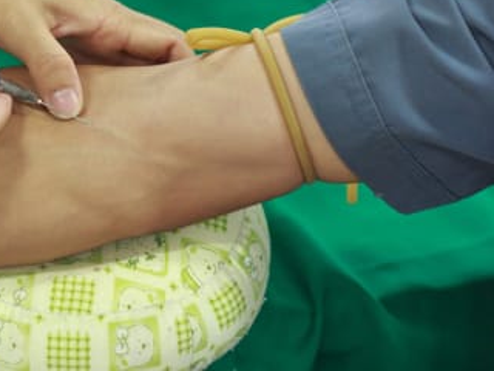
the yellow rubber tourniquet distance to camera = 76 centimetres.
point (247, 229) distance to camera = 79 centimetres.
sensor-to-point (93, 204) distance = 76 centimetres.
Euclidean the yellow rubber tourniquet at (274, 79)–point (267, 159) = 4 centimetres.
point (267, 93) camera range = 76 centimetres.
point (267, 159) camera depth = 76 centimetres.
